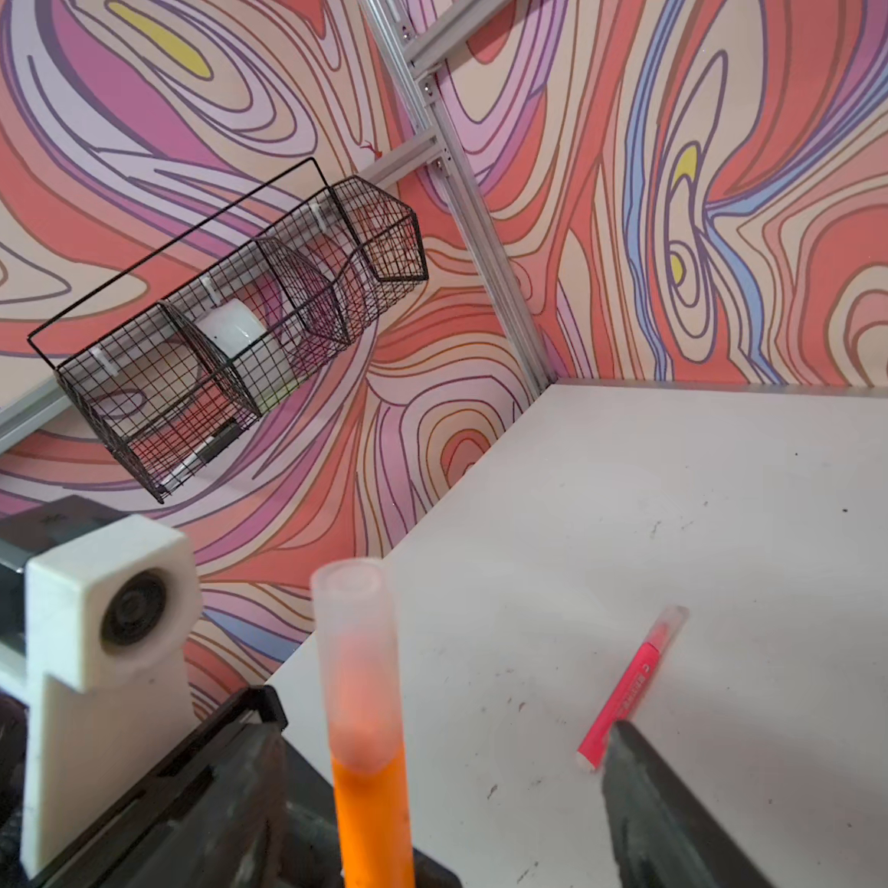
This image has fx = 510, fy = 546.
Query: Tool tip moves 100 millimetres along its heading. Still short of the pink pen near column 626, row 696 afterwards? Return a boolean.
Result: True
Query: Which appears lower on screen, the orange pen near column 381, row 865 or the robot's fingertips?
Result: The orange pen near column 381, row 865 is lower in the photo.
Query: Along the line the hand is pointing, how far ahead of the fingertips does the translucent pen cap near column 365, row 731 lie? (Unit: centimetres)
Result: 0.8 centimetres in the pointing direction.
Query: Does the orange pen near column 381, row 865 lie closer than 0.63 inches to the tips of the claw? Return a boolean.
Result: False
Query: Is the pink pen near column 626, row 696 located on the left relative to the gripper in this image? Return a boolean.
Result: False
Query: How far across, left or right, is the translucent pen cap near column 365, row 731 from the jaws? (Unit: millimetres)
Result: That's 16 millimetres left.
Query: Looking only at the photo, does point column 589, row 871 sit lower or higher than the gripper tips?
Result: In the photo, point column 589, row 871 appears lower than the gripper tips.
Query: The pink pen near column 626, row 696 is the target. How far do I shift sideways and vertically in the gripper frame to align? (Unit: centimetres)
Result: Shift 13.7 centimetres right and 23.3 centimetres down.
